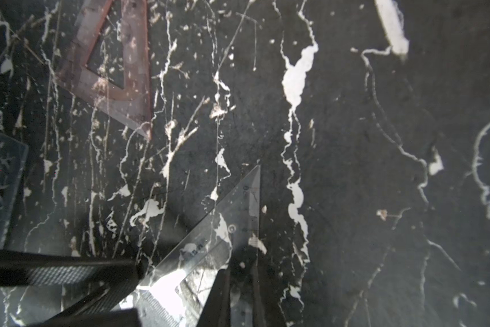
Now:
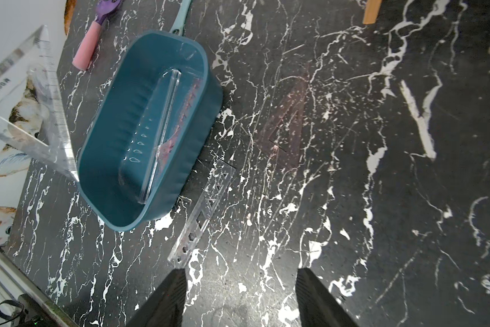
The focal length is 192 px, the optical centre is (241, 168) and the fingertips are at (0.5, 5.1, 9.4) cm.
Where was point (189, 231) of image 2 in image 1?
out of view
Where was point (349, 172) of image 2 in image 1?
[252, 111]
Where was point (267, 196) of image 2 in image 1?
[101, 194]
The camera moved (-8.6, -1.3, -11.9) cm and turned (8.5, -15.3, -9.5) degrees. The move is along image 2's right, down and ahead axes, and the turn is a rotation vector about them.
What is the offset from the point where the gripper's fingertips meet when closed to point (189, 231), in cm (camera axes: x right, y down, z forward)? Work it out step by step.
In image 1: out of view, so can't triangulate
Estimated depth ≈ 28.1 cm
Right of the camera ≈ -7.6 cm
Down from the camera ≈ 8.5 cm
From the fingertips = (right, down, depth) − fingertips = (-7.6, 8.5, 28.1) − (0.5, 5.1, 9.4) = (-8.1, 3.4, 18.7) cm
Would the fingertips close on that exact spot? no
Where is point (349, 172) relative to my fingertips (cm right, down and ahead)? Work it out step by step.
In image 1: (252, 111)
Lens distortion: small
With the camera's turn undone = (252, 111) rotated by (-8.5, 15.3, 9.5) degrees = (312, 146)
Shift in x = 312 − 349 = -37 px
Pixels from centre = 312 − 241 = 71 px
Depth = (focal length × move right − pixels from centre × move ahead) ÷ shift = (192 × (-8.6) − 71 × (-11.9)) ÷ (-37) = (-1651.2 − (-844.9)) ÷ (-37) = -806.3 ÷ (-37) = 21.8 cm
Right of the camera = (x − centre x) × depth ÷ focal length = (349 − 241) × 21.8 ÷ 192 = 12.3 cm
Down from the camera = (y − centre y) × depth ÷ focal length = (172 − 168) × 21.8 ÷ 192 = 0.5 cm
From the fingertips = (right, down, depth) − fingertips = (12.3, 0.5, 21.8) − (0.5, 5.1, 9.4) = (11.8, -4.6, 12.4) cm
Would the fingertips close on that exact spot? no
